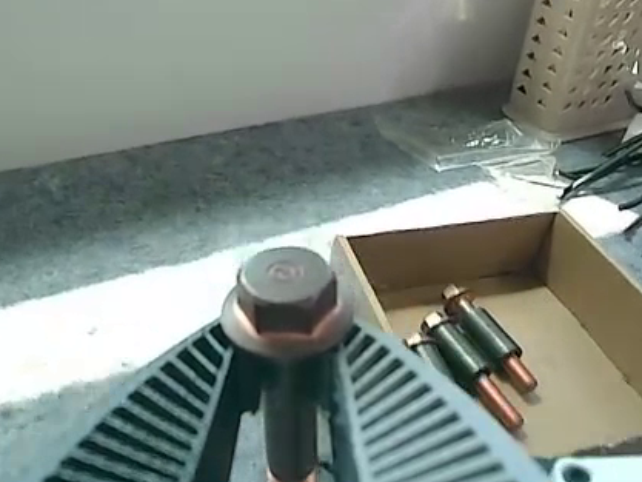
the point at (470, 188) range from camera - 52.9 centimetres
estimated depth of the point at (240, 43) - 51.4 centimetres
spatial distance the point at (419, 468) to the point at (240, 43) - 46.5 centimetres
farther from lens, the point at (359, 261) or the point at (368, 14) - the point at (368, 14)
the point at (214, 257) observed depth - 43.0 centimetres
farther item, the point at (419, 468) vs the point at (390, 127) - the point at (390, 127)
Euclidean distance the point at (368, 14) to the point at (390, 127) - 9.5 centimetres
